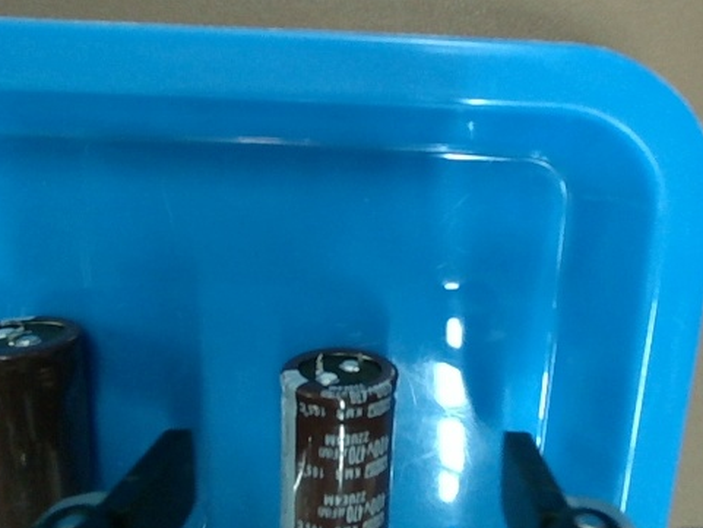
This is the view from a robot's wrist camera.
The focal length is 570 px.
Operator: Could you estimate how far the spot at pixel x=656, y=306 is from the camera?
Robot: 0.124 m.
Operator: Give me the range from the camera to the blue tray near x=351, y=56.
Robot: 0.116 m.
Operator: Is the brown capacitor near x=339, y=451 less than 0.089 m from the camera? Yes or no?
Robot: No.
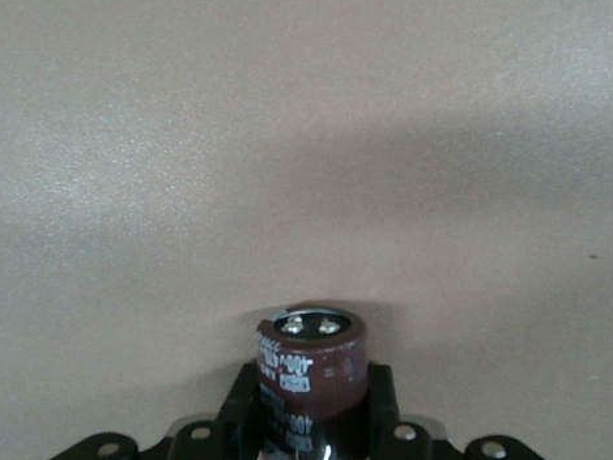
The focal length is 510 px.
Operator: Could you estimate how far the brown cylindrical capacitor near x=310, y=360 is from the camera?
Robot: 0.130 m.
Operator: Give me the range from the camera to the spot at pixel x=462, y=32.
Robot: 0.148 m.
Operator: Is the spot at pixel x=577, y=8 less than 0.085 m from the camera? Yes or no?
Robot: No.
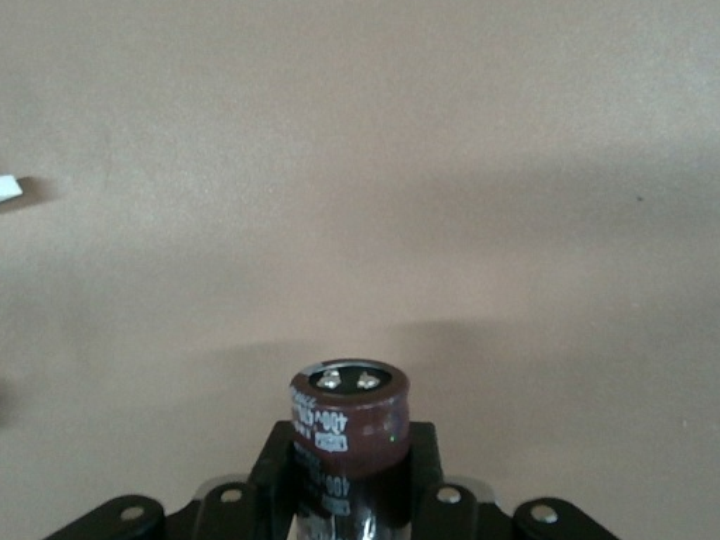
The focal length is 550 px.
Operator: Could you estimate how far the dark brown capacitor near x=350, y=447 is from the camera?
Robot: 0.131 m.
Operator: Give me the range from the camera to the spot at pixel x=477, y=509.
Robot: 0.114 m.
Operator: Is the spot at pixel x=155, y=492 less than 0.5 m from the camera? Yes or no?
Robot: Yes.
